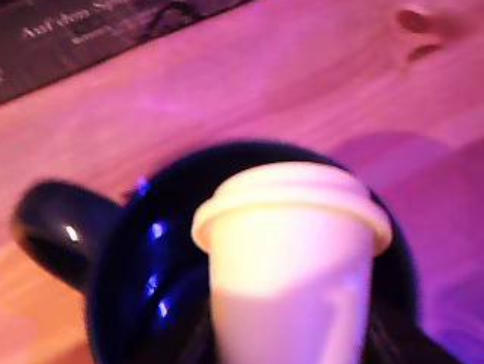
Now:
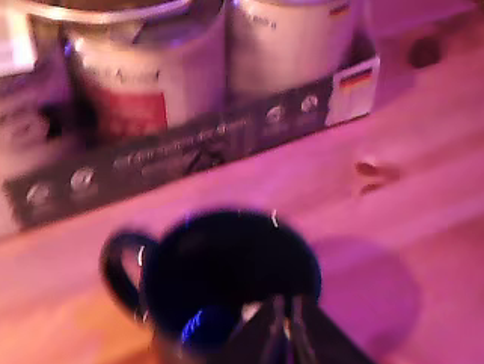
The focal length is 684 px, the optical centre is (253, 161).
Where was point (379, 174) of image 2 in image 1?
[432, 29]
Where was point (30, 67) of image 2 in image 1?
out of view
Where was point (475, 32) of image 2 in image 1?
out of view
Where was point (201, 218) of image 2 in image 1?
[188, 165]
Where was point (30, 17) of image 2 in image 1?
out of view
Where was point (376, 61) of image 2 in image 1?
out of view
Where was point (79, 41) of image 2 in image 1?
out of view
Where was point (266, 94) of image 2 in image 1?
out of view
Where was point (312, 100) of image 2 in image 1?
out of view
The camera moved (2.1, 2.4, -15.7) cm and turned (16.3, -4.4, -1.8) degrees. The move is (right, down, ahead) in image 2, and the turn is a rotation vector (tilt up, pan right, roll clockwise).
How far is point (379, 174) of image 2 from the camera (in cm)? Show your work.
In image 1: (432, 29)
Lens distortion: small
Without the rotation = (432, 29) rotated by (-16.3, 4.4, 1.8) degrees = (488, 231)
Disparity in x = 488 - 379 = 109 px
Pixels from centre = 488 - 253 = 235 px
Depth = (focal length * move right - pixels from centre * move ahead) / disparity = (684 * 2.1 - 235 * (-15.7)) / 109 = (1436.4 - (-3689.5)) / 109 = 5125.9 / 109 = 47.0 cm
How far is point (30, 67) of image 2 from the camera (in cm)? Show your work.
In image 1: out of view, so can't triangulate
Depth by eye ≈ 36.3 cm
